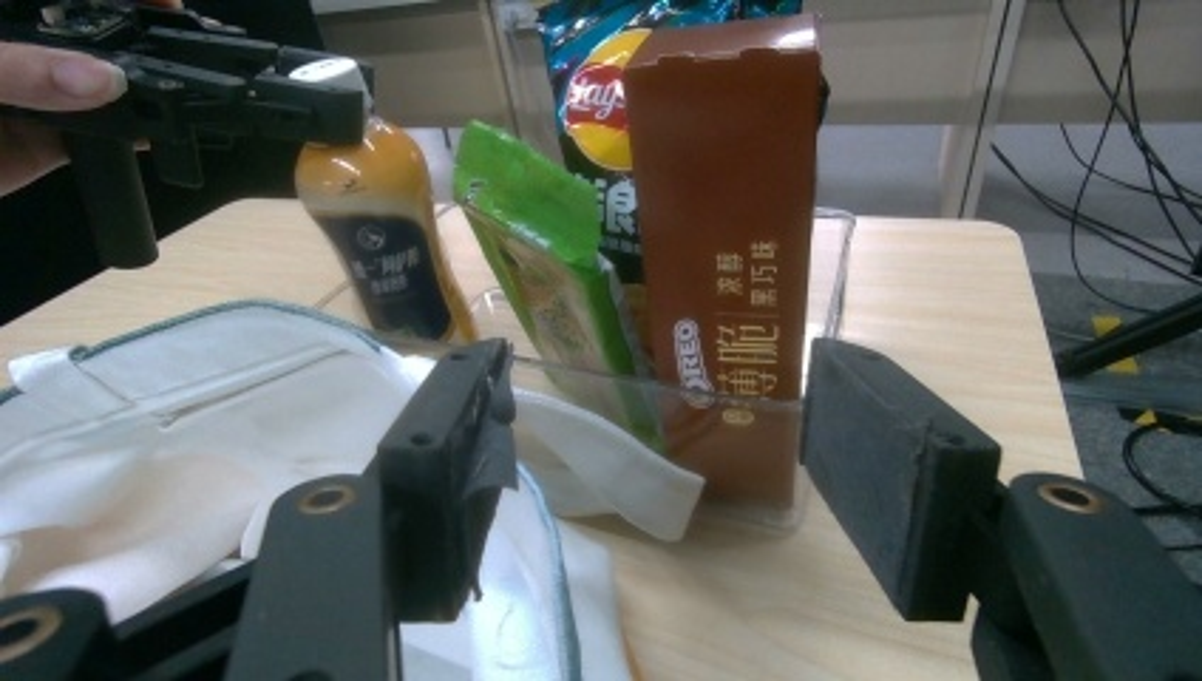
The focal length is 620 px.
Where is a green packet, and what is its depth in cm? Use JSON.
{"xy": [528, 205], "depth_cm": 23.3}
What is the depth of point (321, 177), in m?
0.265
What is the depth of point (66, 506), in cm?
26.3
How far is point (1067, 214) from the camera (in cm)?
159.3
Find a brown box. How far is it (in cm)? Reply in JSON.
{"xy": [718, 80], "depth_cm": 16.3}
